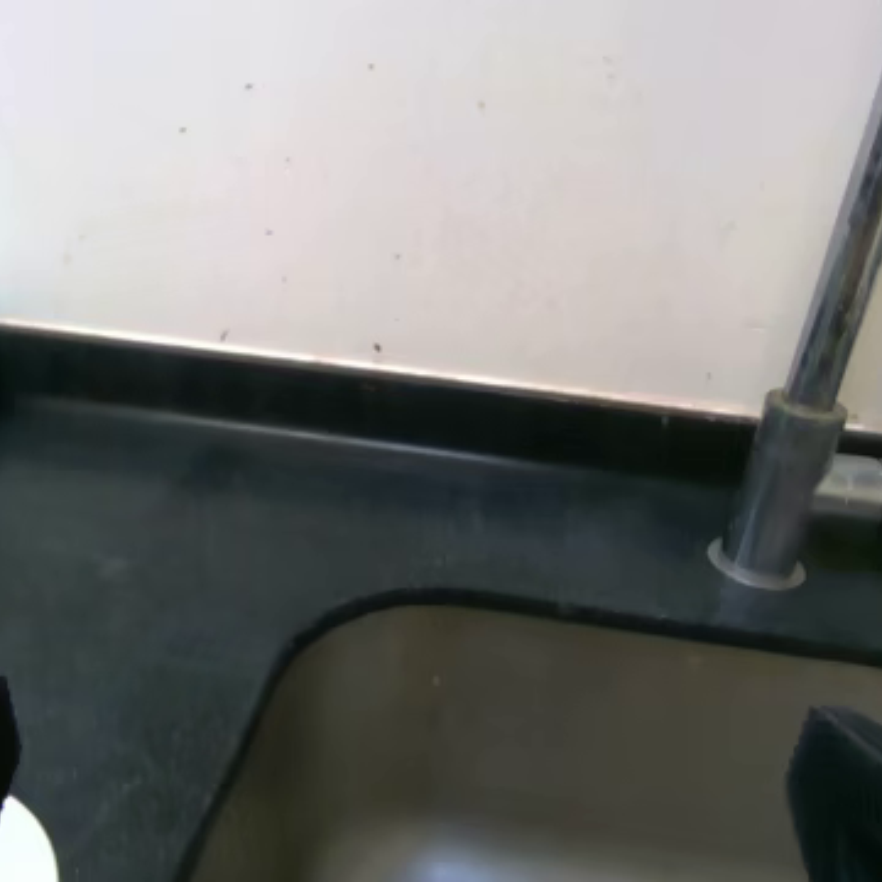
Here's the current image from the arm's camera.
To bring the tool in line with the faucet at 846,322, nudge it right.
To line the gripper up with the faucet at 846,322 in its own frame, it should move 187 millimeters right and 39 millimeters down.
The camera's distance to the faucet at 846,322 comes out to 346 millimeters.
